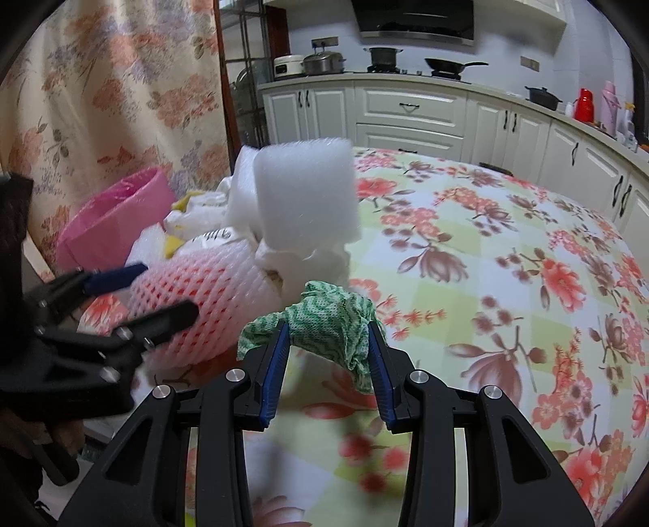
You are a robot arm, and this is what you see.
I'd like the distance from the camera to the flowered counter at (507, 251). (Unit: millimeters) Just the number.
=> 226
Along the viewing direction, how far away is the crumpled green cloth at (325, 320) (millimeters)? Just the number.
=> 116
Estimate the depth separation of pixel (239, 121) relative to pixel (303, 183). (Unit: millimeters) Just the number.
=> 1618
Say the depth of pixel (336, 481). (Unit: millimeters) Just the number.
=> 105
